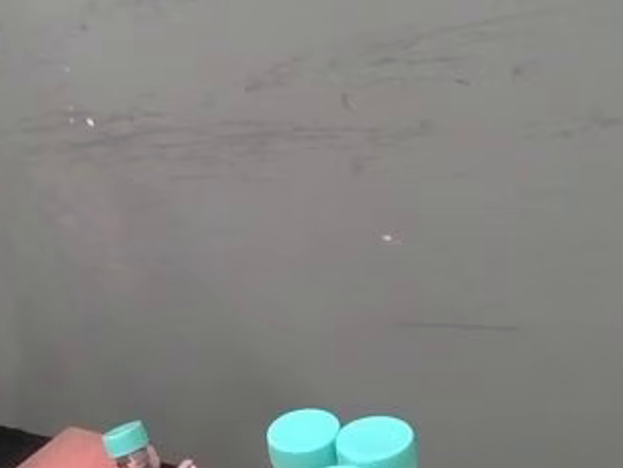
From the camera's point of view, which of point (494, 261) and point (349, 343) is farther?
point (349, 343)

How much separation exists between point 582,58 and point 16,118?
0.612 m

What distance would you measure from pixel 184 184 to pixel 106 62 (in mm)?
146

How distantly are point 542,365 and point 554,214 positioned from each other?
0.470ft

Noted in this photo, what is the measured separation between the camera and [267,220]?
777 millimetres

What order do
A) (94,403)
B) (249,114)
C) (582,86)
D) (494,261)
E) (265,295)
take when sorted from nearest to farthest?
(582,86) < (494,261) < (249,114) < (265,295) < (94,403)

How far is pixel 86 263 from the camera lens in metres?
0.934

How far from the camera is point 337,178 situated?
0.722 m

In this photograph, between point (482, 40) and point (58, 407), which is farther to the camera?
point (58, 407)

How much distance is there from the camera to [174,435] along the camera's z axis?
991 mm

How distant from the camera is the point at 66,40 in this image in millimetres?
804

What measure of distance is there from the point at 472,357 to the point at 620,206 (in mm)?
195

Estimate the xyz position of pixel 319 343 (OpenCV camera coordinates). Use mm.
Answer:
(7, 114, 812)

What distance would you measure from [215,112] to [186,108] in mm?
35

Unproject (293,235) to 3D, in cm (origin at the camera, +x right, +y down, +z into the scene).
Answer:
(-1.9, 0.2, 77.1)

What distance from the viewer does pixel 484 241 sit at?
68.1 centimetres

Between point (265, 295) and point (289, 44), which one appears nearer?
point (289, 44)

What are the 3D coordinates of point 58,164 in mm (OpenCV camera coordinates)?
(-292, -81, 885)

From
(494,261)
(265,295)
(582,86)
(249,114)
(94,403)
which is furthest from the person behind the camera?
(94,403)

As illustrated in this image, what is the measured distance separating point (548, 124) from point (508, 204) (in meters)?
0.073

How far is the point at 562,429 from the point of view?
719 mm

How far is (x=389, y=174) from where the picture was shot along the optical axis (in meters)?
0.695

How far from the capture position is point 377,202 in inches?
28.05
